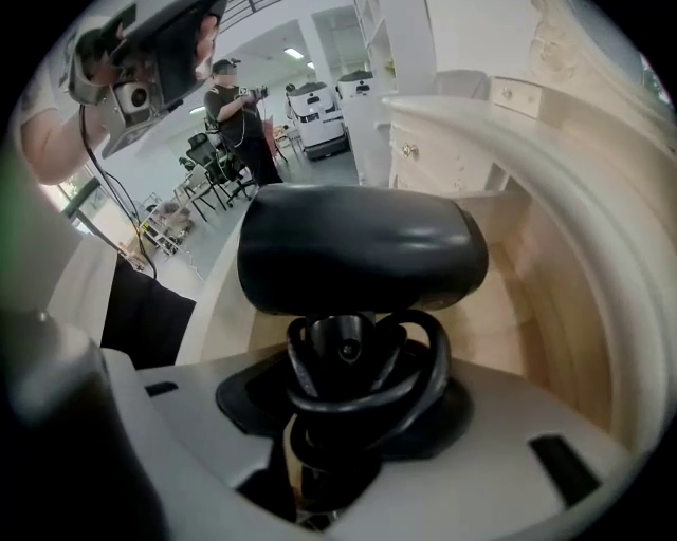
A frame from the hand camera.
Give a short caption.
A wide-angle close-up of a black object with a coiled cord in front of cream furniture, with a room behind.

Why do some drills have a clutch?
It limits the torque so screws aren't overdriven or stripped.

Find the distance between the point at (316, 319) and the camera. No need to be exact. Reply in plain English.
About 8 centimetres.

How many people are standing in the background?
One

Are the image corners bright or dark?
Dark

